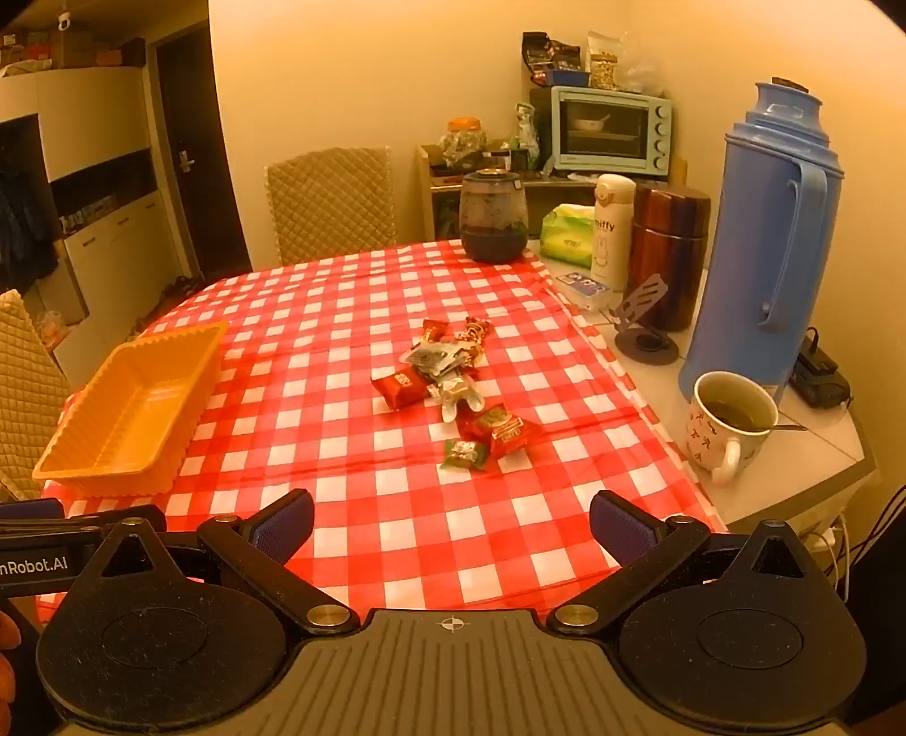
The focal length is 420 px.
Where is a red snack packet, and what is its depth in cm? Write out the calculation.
Position in the image: (401, 389)
Endpoints: (382, 396), (424, 377)
Size in pixels = sqrt((424 - 382)**2 + (396 - 377)**2) = 46 px
True size ~ 5.0 cm
Depth = focal length * true size / size in pixels = 420 * 5.0 / 46 = 45.7 cm
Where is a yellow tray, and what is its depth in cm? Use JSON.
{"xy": [124, 438], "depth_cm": 42.8}
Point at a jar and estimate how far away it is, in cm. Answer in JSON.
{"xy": [492, 197], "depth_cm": 68.0}
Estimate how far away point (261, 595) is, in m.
0.062
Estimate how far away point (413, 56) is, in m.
1.186
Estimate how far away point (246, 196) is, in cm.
141.2
